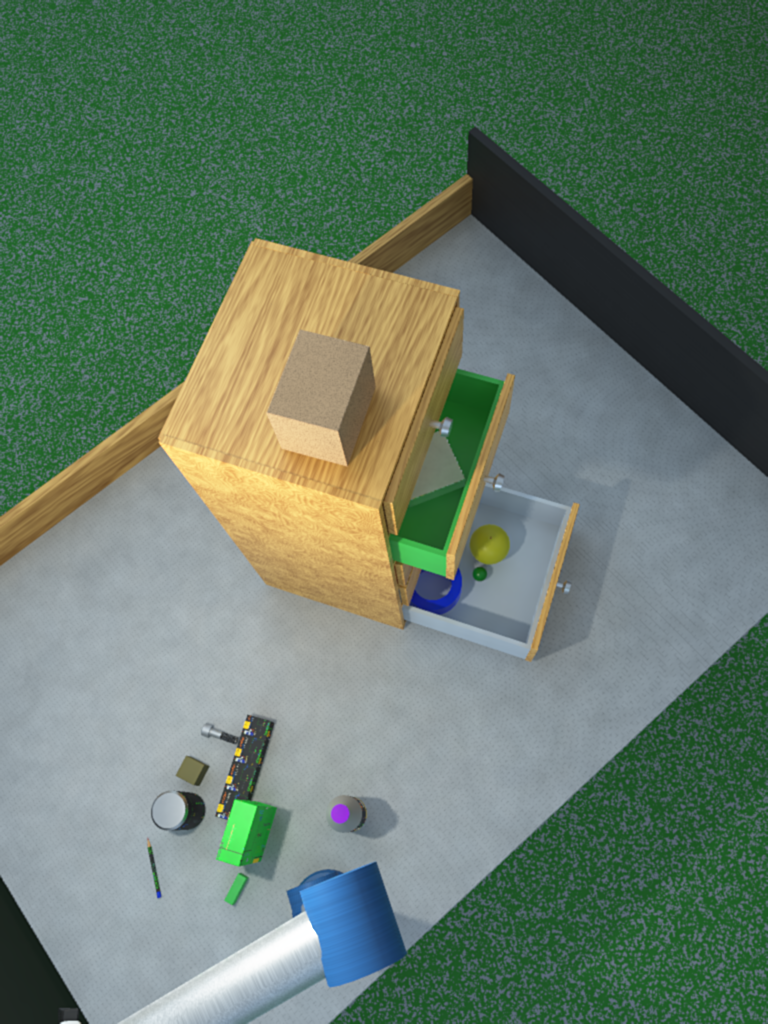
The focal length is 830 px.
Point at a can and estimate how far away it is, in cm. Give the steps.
Location: (177, 810)
Edge pixels: (178, 791), (178, 829)
Apparent span = 829 - 791 = 38 px
True span ~ 6.3 cm
Depth = focal length * true span / apparent span = 830 * 6.3 / 38 = 137.6 cm
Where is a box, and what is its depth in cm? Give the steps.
Location: (245, 764)
Edge pixels: (231, 764), (258, 773)
Apparent span = sqrt((258 - 231)**2 + (773 - 764)**2) = 28 px
True span ~ 5.5 cm
Depth = focal length * true span / apparent span = 830 * 5.5 / 28 = 163.0 cm
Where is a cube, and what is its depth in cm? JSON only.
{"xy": [192, 771], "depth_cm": 154.8}
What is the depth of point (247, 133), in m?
2.989
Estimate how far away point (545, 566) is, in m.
1.665
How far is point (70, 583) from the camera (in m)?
1.733
